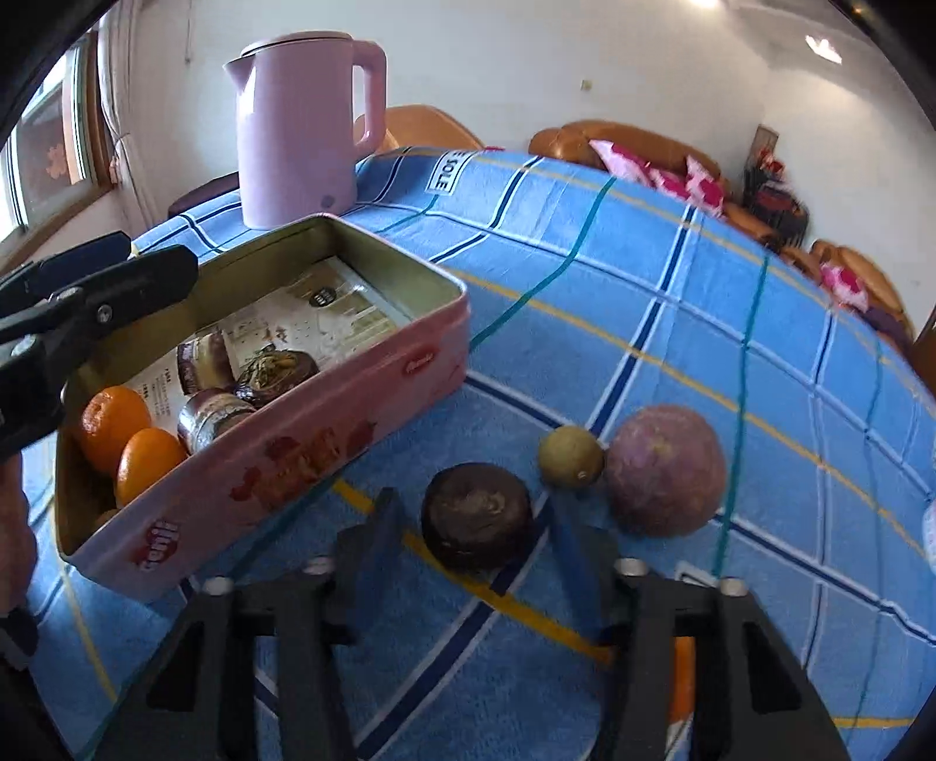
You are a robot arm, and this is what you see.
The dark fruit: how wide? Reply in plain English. It measures about 0.036 m.
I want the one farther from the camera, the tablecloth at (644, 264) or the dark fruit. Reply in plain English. The tablecloth is the more distant one.
